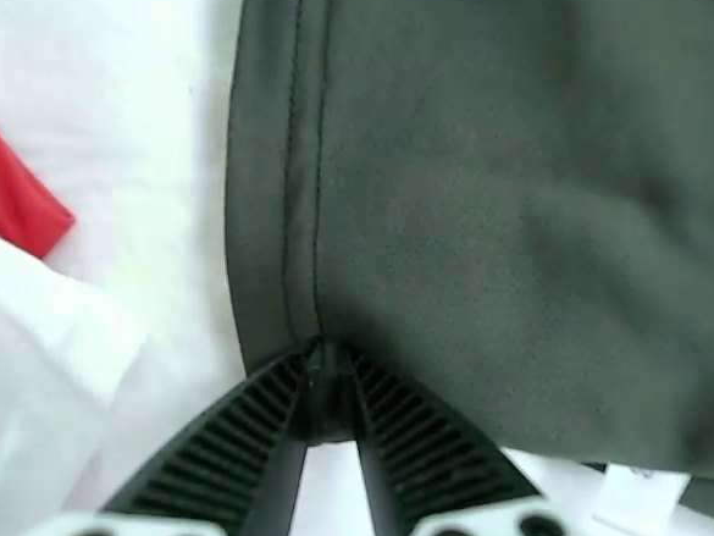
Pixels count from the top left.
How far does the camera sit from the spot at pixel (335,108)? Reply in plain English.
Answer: In this image, the depth of the spot at pixel (335,108) is roughly 12.3 centimetres.
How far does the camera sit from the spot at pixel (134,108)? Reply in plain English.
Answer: In this image, the depth of the spot at pixel (134,108) is roughly 13.0 centimetres.
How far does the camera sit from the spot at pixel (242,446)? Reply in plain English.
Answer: In this image, the depth of the spot at pixel (242,446) is roughly 9.4 centimetres.
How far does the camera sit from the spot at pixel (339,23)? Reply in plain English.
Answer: In this image, the depth of the spot at pixel (339,23) is roughly 12.2 centimetres.
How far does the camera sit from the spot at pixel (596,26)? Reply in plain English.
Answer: In this image, the depth of the spot at pixel (596,26) is roughly 11.8 centimetres.
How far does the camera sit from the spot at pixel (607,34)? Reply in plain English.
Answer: In this image, the depth of the spot at pixel (607,34) is roughly 11.8 centimetres.
